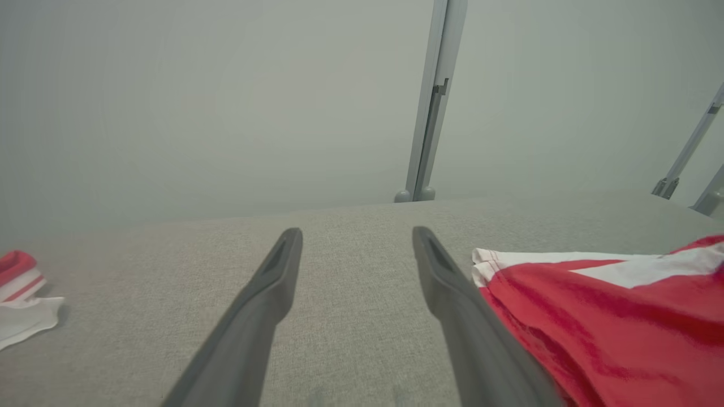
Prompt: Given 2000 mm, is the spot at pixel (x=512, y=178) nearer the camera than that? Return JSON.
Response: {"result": true}

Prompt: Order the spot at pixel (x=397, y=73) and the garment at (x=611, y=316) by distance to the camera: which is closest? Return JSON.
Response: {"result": "garment at (x=611, y=316)"}

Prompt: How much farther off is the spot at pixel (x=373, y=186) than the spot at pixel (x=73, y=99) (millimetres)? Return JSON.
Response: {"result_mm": 250}

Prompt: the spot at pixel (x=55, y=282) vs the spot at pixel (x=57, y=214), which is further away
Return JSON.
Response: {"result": "spot at pixel (x=57, y=214)"}

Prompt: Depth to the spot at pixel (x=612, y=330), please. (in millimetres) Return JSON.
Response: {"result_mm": 194}

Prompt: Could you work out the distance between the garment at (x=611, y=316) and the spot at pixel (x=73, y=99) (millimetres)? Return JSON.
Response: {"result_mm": 761}

